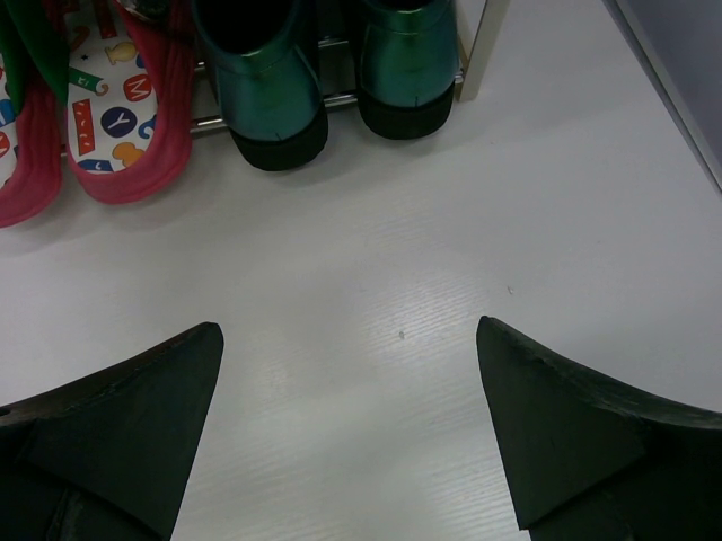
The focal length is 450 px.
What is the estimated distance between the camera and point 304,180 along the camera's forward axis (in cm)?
37.1

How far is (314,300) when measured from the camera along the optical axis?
0.346m

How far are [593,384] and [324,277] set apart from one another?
0.273 m

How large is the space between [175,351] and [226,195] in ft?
0.905

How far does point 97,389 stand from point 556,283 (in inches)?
12.95

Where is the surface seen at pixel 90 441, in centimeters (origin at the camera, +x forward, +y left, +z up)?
(7.9, 4.9, -3.0)

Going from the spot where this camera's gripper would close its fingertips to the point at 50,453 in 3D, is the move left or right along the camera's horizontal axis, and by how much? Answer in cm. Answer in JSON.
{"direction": "left", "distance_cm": 4.4}

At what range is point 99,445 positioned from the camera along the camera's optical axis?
0.266ft

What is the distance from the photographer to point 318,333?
34.0cm

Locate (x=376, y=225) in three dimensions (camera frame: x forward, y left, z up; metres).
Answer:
(0.360, -0.011, 0.038)

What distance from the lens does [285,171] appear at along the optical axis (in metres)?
0.373

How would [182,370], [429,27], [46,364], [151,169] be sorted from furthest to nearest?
[46,364], [151,169], [429,27], [182,370]

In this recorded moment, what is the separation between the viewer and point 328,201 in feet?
1.201

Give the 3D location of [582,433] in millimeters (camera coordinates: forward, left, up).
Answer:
(79, -39, -28)

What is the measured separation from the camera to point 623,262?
0.350 meters

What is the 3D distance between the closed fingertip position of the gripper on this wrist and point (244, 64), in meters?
0.178

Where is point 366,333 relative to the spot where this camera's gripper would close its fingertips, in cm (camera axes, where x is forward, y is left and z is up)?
(19.0, -0.7, -2.6)

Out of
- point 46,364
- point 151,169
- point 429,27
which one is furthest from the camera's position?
point 46,364

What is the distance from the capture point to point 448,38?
0.274 metres

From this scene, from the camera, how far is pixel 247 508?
0.311 meters

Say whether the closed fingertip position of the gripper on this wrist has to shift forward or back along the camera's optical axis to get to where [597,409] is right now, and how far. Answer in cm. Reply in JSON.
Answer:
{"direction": "back", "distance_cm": 7.4}

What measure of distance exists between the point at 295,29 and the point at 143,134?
13.1cm

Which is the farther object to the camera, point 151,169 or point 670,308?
point 670,308

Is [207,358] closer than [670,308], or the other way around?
[207,358]

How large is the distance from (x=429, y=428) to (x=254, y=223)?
209 mm

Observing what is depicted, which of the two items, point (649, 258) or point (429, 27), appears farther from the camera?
point (649, 258)

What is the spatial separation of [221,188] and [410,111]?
167 millimetres
